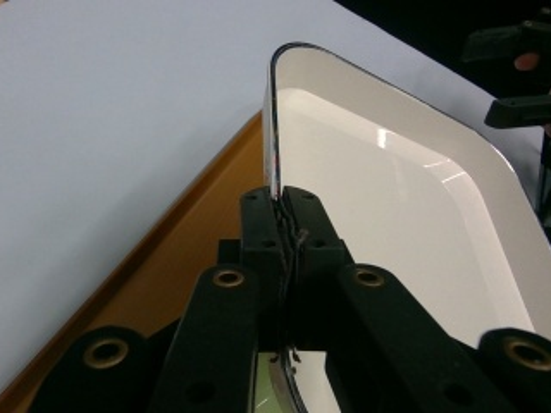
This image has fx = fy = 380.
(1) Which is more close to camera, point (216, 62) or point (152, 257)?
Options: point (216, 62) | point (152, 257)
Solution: point (152, 257)
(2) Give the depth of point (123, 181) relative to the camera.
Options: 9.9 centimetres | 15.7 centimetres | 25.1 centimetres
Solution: 25.1 centimetres
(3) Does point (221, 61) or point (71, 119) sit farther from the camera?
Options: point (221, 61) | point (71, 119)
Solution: point (221, 61)
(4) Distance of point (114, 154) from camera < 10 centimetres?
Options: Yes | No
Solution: No
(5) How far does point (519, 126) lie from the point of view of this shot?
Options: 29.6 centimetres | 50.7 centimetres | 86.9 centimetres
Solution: 29.6 centimetres
